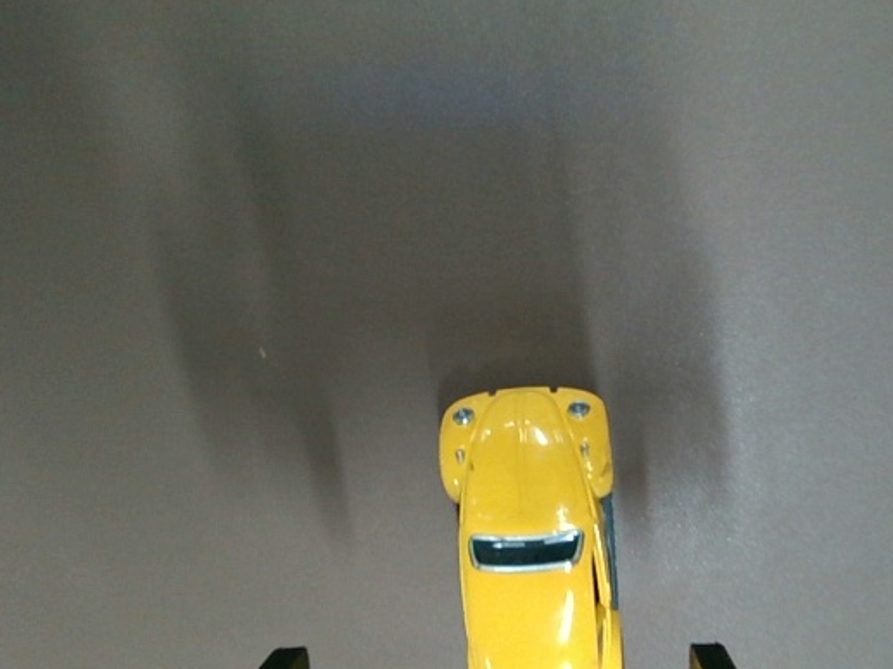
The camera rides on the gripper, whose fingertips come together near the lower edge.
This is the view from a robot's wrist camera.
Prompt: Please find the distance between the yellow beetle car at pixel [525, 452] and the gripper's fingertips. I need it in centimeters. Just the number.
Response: 5.2

